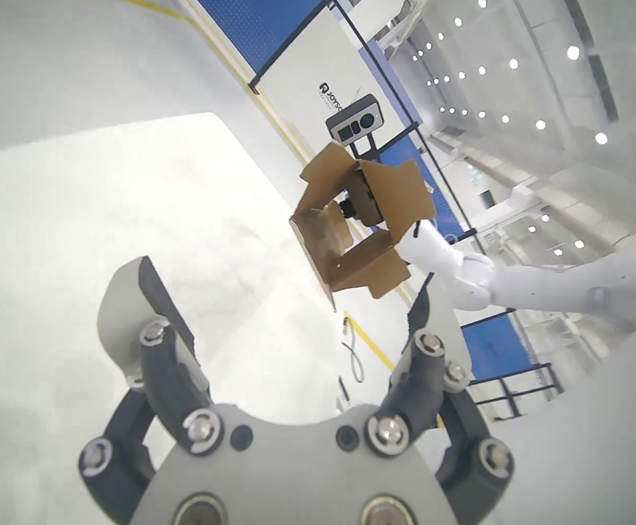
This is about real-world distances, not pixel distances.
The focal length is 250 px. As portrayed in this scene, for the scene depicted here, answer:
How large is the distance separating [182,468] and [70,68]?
65.92 inches

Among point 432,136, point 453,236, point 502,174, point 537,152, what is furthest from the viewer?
point 432,136

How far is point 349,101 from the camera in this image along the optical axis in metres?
2.587

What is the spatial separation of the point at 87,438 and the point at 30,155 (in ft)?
0.943

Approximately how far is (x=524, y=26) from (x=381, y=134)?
3.782 m

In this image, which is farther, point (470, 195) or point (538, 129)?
point (470, 195)

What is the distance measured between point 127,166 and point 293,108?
2881 mm

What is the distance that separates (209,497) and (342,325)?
618 mm

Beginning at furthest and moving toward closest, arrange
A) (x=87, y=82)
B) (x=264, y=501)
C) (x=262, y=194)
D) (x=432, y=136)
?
(x=432, y=136) → (x=87, y=82) → (x=262, y=194) → (x=264, y=501)

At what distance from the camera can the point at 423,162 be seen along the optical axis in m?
2.811

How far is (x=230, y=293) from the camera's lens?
377 mm

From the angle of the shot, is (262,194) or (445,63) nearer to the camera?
(262,194)

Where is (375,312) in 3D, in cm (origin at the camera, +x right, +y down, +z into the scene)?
(57.3, 49.3, 251.5)

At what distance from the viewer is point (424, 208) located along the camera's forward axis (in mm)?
163

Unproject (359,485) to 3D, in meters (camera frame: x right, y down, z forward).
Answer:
(0.009, 0.047, 0.050)

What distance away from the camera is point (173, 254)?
0.322 meters

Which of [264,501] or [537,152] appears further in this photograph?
[537,152]

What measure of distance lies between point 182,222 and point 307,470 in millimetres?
382

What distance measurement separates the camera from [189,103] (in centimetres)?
155.8

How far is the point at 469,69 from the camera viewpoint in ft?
17.630

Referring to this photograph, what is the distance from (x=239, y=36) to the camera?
2404 millimetres

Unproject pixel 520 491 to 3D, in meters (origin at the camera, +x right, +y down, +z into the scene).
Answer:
(0.277, 0.311, 0.317)

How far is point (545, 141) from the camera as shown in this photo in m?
4.728
